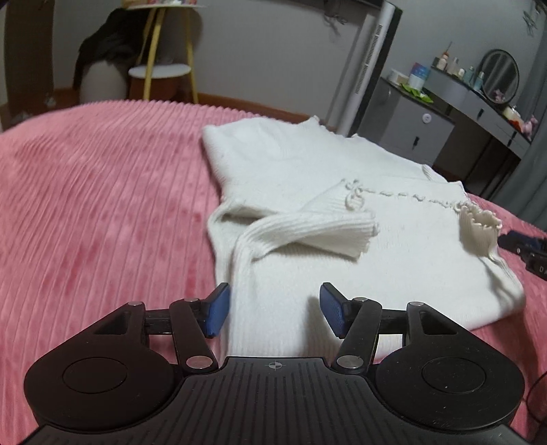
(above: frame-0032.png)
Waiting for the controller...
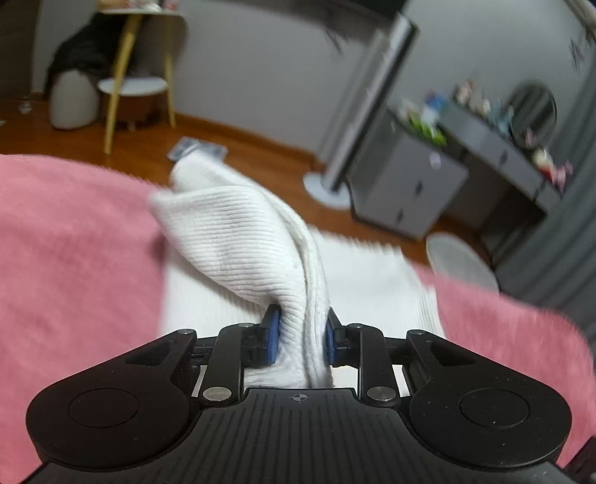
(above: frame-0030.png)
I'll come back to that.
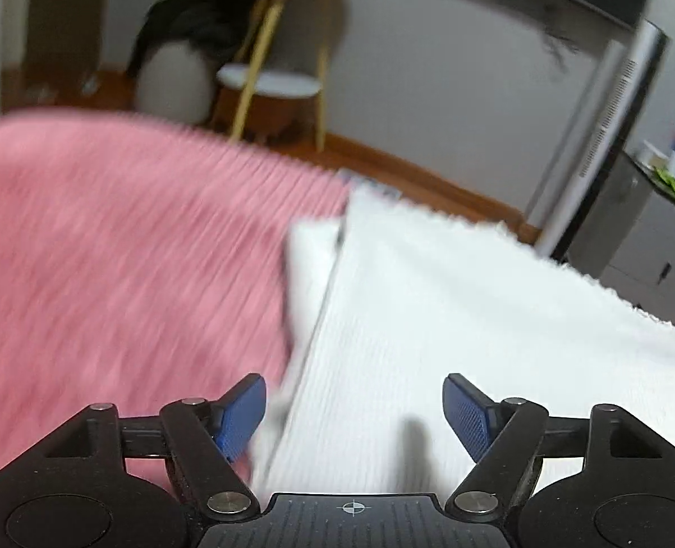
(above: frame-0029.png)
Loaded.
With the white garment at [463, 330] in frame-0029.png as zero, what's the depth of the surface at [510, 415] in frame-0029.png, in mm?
-163
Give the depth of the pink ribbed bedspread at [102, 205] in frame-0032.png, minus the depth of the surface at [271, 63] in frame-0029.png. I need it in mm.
-1311
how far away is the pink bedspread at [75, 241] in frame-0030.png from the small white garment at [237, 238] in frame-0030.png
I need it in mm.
190
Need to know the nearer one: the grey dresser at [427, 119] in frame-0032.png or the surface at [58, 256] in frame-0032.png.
surface at [58, 256] in frame-0032.png
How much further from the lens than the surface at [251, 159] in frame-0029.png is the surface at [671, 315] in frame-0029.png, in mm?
723
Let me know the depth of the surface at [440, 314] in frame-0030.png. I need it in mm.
329
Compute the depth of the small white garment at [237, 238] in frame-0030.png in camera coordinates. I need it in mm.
160
